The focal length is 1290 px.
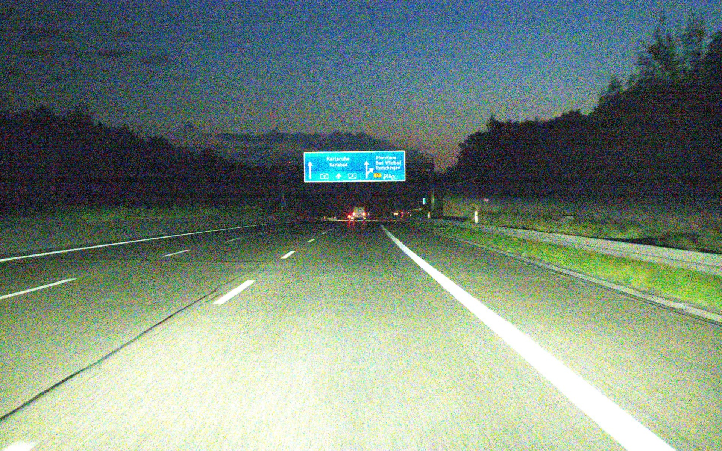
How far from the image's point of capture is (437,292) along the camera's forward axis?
22.7 meters

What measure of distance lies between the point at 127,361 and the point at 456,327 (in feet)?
16.9

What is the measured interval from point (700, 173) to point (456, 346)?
18983 millimetres

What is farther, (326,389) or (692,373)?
(692,373)

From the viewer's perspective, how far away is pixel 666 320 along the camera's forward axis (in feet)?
57.7

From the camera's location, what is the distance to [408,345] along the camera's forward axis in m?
13.9

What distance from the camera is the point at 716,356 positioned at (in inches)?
528

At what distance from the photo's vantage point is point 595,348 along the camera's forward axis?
14.0 meters

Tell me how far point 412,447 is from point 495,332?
7.58 metres

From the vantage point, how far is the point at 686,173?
3273cm

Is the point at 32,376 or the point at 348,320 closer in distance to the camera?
the point at 32,376

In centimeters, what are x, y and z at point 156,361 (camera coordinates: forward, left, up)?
(1230, 192, -133)

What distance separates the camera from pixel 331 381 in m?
11.1

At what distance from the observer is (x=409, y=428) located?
880cm

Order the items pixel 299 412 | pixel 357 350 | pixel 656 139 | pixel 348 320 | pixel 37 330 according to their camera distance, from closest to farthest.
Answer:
pixel 299 412 < pixel 357 350 < pixel 37 330 < pixel 348 320 < pixel 656 139

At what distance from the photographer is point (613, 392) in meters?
10.7

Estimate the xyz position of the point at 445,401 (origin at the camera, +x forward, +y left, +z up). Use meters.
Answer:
(10.18, -0.68, -1.42)

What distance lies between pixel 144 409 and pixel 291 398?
1.22m

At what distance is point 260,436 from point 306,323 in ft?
26.3

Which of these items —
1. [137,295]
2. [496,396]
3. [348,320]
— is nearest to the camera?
[496,396]

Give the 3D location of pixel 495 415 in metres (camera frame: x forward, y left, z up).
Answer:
(9.48, -1.01, -1.42)

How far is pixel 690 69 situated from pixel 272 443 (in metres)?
32.4

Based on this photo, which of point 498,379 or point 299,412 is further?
point 498,379
